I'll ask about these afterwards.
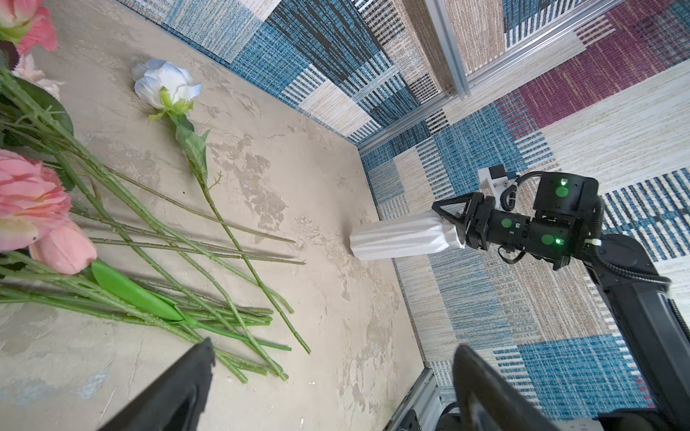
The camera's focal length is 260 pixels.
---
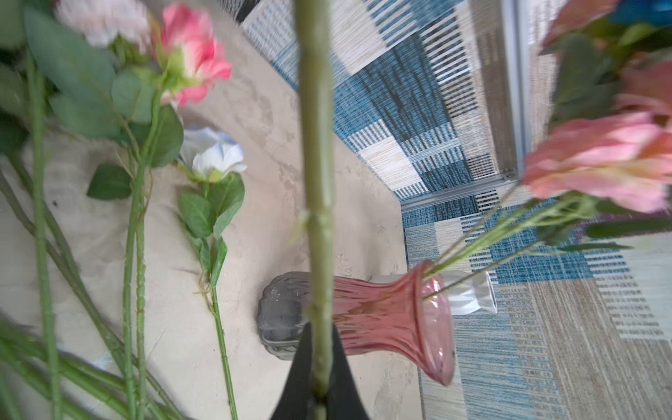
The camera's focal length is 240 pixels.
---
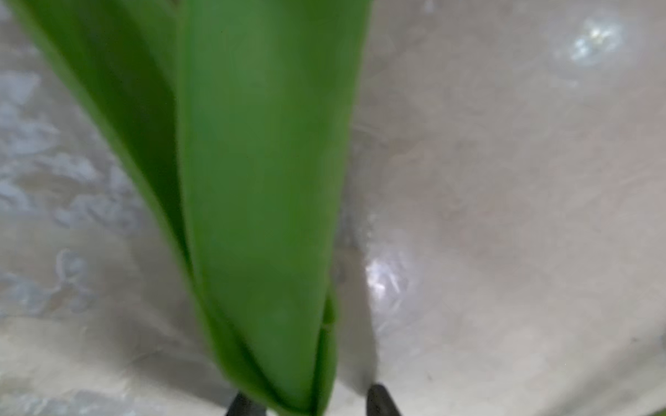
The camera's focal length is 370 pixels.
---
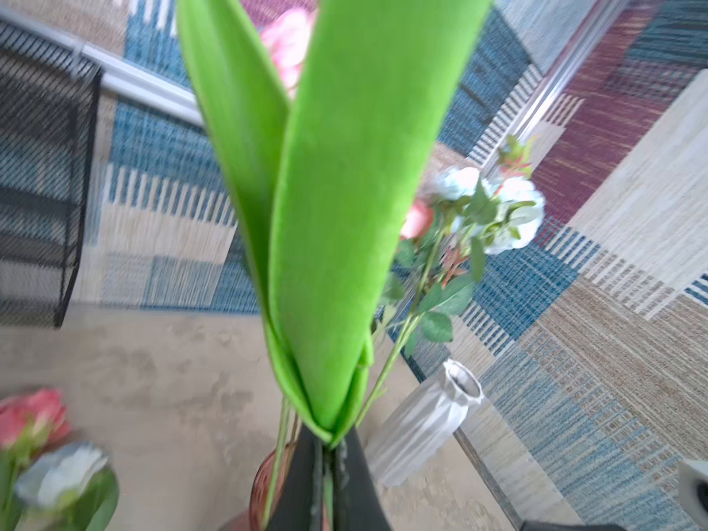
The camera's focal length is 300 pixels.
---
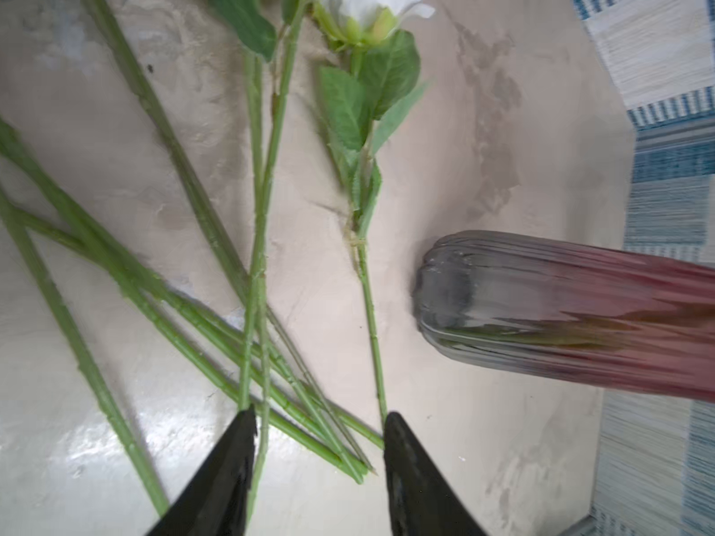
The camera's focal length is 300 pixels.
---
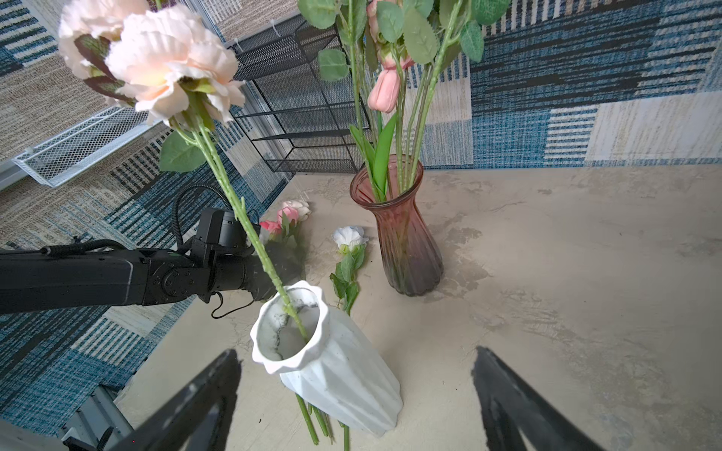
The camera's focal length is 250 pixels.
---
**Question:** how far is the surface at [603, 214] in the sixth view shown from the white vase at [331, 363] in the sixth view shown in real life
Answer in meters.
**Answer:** Best guess: 0.499m.

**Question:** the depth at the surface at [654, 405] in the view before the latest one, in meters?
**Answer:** The depth is 0.638m.

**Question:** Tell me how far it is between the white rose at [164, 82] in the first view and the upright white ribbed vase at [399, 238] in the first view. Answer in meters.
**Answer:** They're about 0.475m apart.

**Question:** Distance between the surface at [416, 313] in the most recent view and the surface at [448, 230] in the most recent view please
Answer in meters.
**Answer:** roughly 0.178m

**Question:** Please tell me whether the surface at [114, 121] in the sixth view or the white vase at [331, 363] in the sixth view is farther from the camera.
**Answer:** The surface at [114, 121] in the sixth view, I'd say.

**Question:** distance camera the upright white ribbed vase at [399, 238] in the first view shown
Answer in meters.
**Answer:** I'd say 0.571m.

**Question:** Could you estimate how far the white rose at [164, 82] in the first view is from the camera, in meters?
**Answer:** 0.327m.

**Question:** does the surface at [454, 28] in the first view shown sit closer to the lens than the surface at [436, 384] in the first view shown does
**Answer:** Yes

